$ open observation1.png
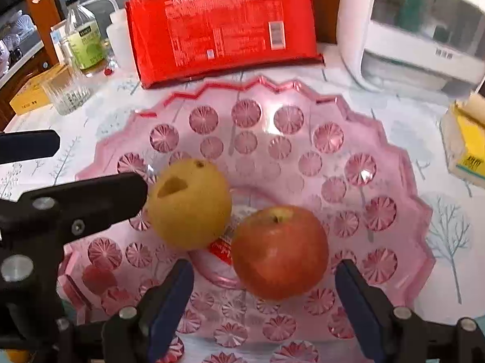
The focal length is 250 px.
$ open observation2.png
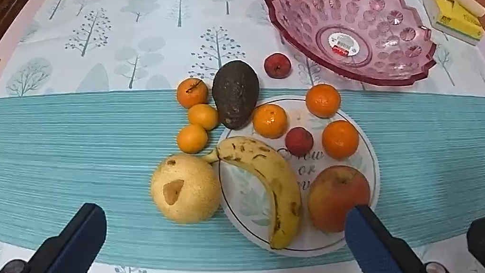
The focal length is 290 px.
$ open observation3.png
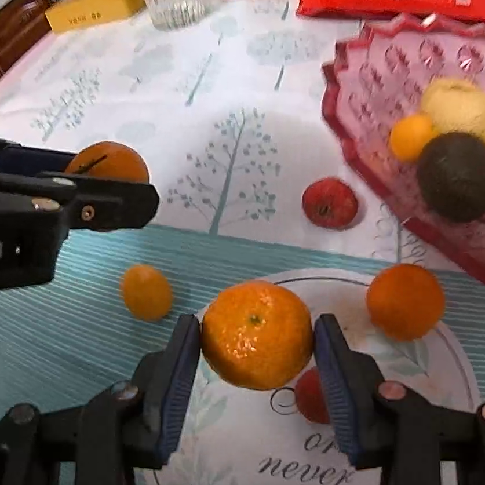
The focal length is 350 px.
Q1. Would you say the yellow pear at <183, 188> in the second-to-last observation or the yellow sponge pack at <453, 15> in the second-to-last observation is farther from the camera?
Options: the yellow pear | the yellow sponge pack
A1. the yellow sponge pack

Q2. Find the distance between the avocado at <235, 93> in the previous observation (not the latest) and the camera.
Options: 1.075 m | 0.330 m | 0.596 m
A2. 0.330 m

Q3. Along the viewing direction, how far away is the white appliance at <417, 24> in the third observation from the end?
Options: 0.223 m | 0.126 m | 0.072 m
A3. 0.223 m

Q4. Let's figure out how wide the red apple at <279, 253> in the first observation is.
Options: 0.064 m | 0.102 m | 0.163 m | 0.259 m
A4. 0.064 m

